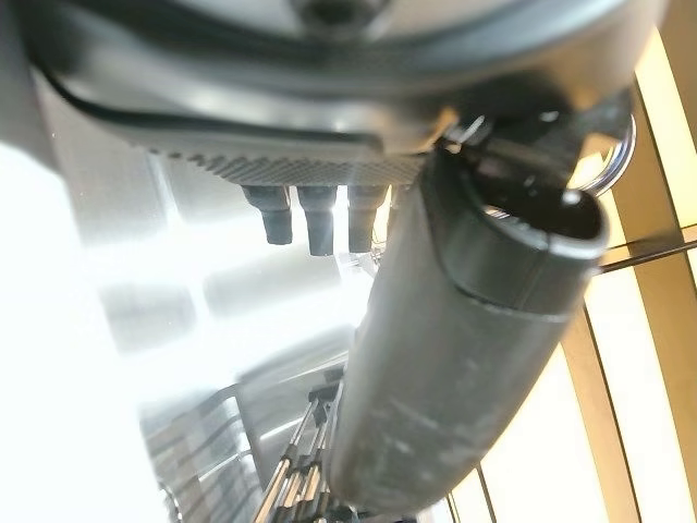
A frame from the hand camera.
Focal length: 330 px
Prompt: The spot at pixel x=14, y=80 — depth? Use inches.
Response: 2.6 inches

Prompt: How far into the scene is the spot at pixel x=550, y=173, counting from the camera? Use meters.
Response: 0.051 meters

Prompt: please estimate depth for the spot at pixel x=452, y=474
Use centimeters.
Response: 6.0 centimeters

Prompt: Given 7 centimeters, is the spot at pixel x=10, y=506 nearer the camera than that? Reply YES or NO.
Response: NO

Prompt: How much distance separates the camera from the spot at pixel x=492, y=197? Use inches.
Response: 2.0 inches

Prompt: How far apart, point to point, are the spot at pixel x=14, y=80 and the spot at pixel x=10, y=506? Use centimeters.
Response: 12.0 centimeters

